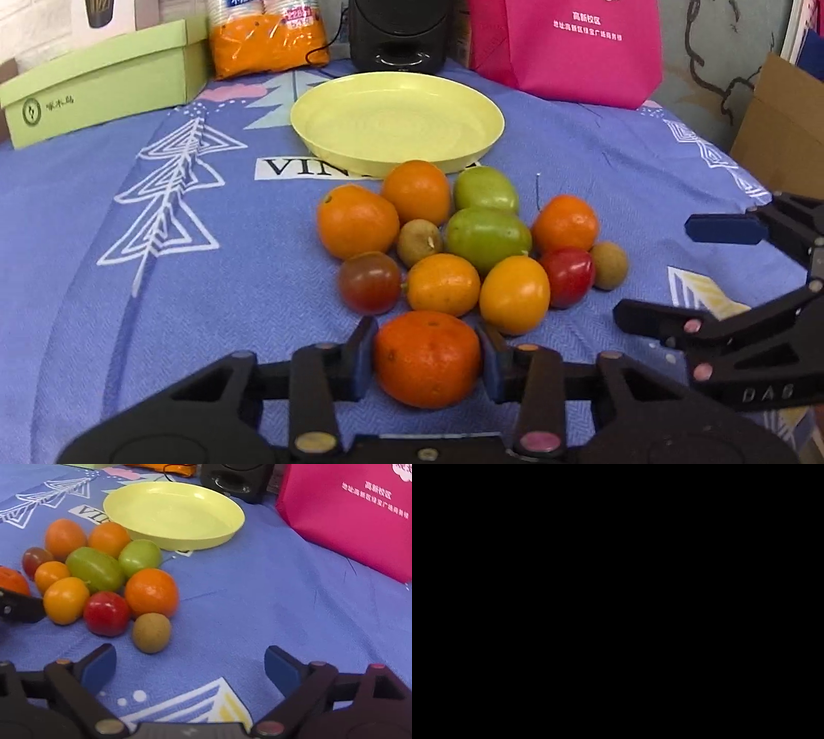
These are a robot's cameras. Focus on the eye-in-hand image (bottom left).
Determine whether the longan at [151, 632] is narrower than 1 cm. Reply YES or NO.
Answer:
NO
